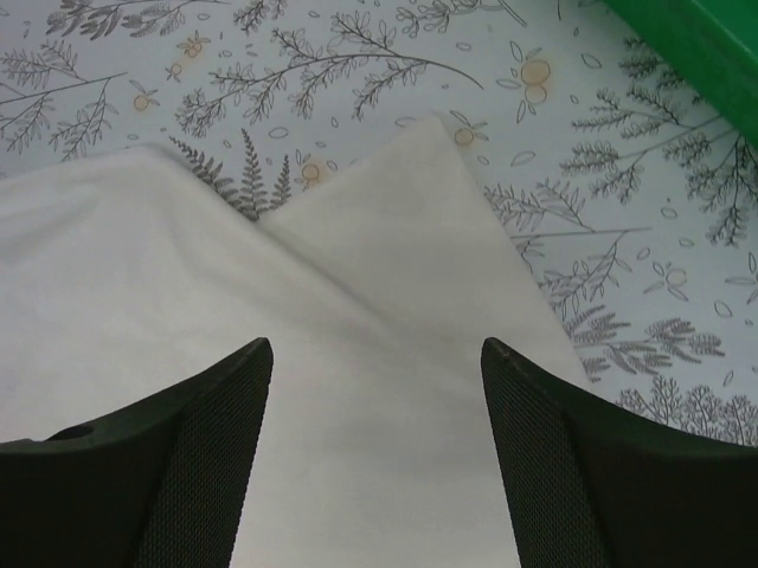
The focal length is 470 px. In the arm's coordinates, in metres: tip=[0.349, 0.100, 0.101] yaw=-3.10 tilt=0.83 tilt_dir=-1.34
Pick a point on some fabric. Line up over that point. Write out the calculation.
Fabric: at (377, 283)
Going straight down, the gripper lands at: (414, 316)
Offset right in the picture ≈ -0.018 m
Offset up in the picture ≈ 0.017 m
Picture right, in the arm's axes = (cos(yaw), sin(yaw)) = (cos(-3.10), sin(-3.10)) = (-0.999, -0.042)
Picture up, in the arm's axes = (-sin(yaw), cos(yaw)) = (0.042, -0.999)
Move = offset right × picture right + offset up × picture up = -0.018 × (-0.999, -0.042) + 0.017 × (0.042, -0.999) = (0.019, -0.016) m
Goal = tip + move = (0.349, 0.100) + (0.019, -0.016) = (0.368, 0.084) m
Distance to move = √(0.019² + (-0.016)²) = 0.025 m
Lined up before the move (within 0.02 m)? 0.025 ≥ 0.02, so no
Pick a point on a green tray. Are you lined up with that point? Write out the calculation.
Green tray: at (706, 38)
Going straight down, the gripper lands at: (414, 316)
Offset right in the picture ≈ 0.107 m
Offset up in the picture ≈ 0.104 m
Picture right, in the arm's axes = (cos(yaw), sin(yaw)) = (cos(-3.10), sin(-3.10)) = (-0.999, -0.042)
Picture up, in the arm's axes = (-sin(yaw), cos(yaw)) = (0.042, -0.999)
Move = offset right × picture right + offset up × picture up = 0.107 × (-0.999, -0.042) + 0.104 × (0.042, -0.999) = (-0.103, -0.108) m
Goal = tip + move = (0.349, 0.100) + (-0.103, -0.108) = (0.246, -0.008) m
Distance to move = √((-0.103)² + (-0.108)²) = 0.149 m
Lined up (within 0.02 m)? 0.149 ≥ 0.02, so no
